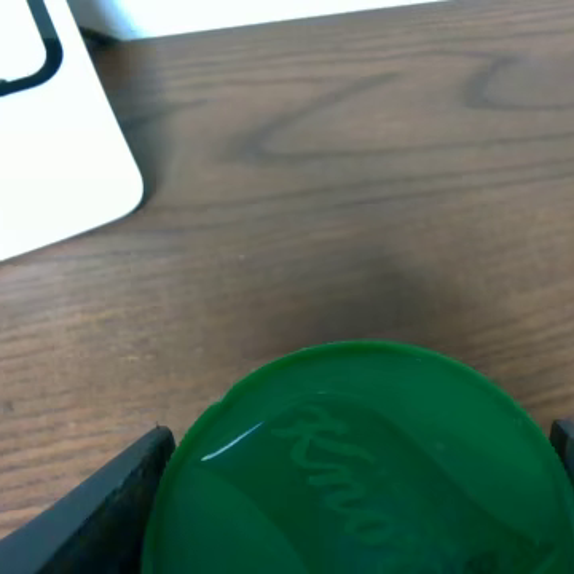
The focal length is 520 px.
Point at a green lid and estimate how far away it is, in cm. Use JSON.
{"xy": [365, 464], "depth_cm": 8.1}
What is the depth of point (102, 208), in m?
0.233
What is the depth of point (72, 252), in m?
0.238
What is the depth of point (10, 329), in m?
0.218
